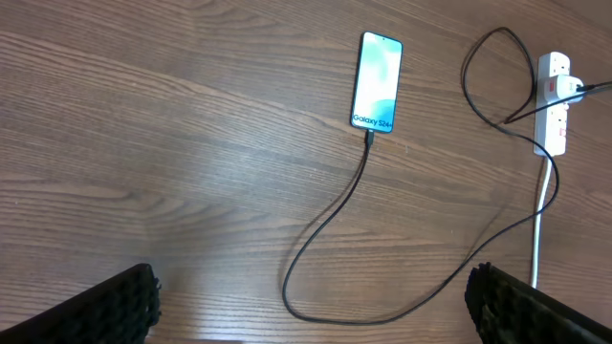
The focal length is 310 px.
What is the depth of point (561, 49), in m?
0.657
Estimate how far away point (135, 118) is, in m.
0.399
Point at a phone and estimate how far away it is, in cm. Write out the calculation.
Position in the image: (381, 51)
Edges: (371, 129), (383, 36)
Span in the image = sqrt((383 - 371)^2 + (129 - 36)^2) = 94 px
Physical span: about 15.5 cm
Distance = focal length * physical span / span in the image = 310 * 15.5 / 94 = 51.1 cm
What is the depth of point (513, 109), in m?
0.611
